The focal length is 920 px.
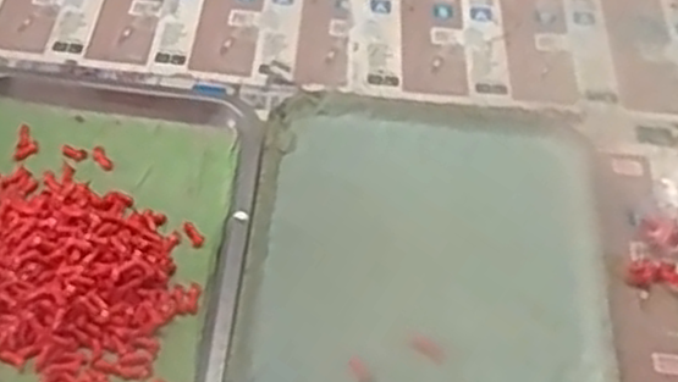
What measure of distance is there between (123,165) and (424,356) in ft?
0.958

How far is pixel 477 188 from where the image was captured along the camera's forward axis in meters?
0.771

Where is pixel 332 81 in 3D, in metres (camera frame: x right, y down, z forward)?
(-0.007, -0.099, 0.853)

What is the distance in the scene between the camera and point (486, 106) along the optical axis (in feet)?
2.799

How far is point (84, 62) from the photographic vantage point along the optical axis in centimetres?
83.7

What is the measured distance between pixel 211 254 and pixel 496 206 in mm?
231

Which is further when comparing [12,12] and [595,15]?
[595,15]

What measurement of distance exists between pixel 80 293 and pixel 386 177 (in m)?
0.272

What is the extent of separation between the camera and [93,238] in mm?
663

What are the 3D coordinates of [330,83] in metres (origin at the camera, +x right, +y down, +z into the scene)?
(-0.009, -0.097, 0.848)

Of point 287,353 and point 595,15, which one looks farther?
point 595,15

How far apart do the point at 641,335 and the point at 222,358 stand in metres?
0.308

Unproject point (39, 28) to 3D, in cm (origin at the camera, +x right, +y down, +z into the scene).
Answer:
(-28.8, -15.8, 86.7)

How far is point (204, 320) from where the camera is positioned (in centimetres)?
65.0

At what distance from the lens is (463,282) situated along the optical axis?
0.710m

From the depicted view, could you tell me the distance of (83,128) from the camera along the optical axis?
77.6 cm

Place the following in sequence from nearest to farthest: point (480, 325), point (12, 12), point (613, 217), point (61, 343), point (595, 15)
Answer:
1. point (61, 343)
2. point (480, 325)
3. point (613, 217)
4. point (12, 12)
5. point (595, 15)

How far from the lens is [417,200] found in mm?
759

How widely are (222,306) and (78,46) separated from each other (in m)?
0.339

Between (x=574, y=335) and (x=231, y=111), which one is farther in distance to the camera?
(x=231, y=111)

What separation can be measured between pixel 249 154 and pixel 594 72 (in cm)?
34.3

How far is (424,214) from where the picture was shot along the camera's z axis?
75.1 centimetres

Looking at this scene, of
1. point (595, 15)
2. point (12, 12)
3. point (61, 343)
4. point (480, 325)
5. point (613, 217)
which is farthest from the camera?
point (595, 15)
